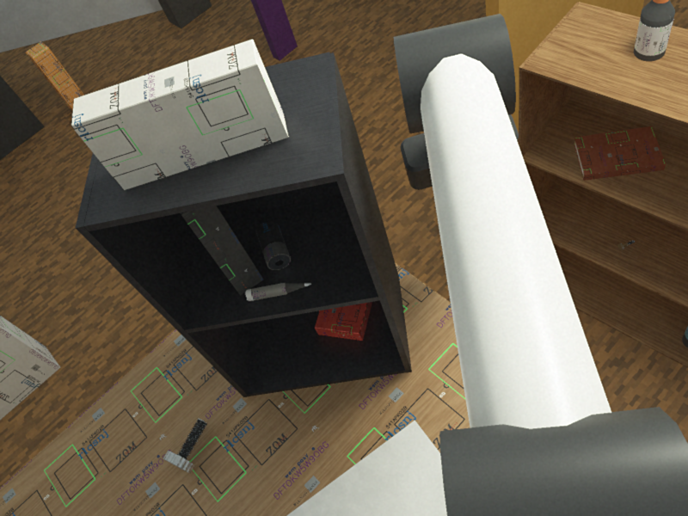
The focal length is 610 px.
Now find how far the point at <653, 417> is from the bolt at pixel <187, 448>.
78.8 centimeters
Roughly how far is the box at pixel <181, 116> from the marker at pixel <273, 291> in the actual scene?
28.9 centimeters
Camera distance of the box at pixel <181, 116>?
57.8 centimeters
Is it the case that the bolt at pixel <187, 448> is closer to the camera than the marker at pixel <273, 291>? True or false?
False
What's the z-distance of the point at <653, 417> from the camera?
31.3 centimeters
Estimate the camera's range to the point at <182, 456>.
94.8 centimeters
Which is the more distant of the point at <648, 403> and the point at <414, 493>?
The point at <648, 403>
